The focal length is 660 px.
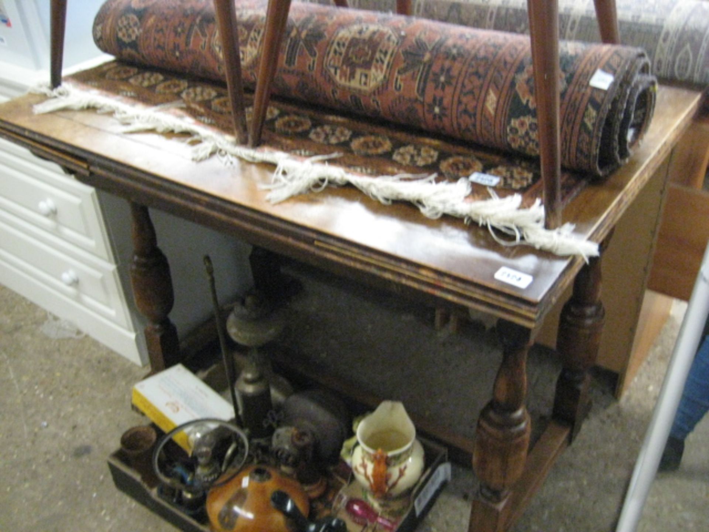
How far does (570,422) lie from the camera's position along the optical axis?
128 centimetres

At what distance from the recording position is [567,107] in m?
0.81

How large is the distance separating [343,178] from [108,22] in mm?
668

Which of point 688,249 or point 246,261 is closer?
point 688,249

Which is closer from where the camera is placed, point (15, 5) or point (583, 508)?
point (583, 508)

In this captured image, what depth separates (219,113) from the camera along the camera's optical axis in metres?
1.08

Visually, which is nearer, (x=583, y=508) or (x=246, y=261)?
(x=583, y=508)

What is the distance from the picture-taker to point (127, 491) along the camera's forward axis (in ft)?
4.02

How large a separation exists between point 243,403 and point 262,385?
52 mm

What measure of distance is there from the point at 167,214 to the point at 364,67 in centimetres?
66

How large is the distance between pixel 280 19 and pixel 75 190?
72 centimetres

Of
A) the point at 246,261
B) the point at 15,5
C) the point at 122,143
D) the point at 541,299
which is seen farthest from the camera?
the point at 246,261

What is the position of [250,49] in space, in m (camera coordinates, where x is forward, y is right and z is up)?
(1.06, -0.17, 0.35)

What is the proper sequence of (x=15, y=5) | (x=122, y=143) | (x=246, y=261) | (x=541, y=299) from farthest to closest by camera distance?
(x=246, y=261) → (x=15, y=5) → (x=122, y=143) → (x=541, y=299)

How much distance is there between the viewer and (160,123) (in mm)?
1036

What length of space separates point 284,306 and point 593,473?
2.81 feet

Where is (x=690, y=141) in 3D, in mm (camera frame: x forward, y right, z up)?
(1181, 604, 224)

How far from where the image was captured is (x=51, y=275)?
5.41 ft

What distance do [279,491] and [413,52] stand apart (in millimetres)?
689

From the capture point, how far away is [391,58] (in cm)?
93

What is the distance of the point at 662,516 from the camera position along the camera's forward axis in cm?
112

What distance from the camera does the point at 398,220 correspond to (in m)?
0.80

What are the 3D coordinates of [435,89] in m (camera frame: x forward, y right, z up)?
(0.90, 0.11, 0.24)
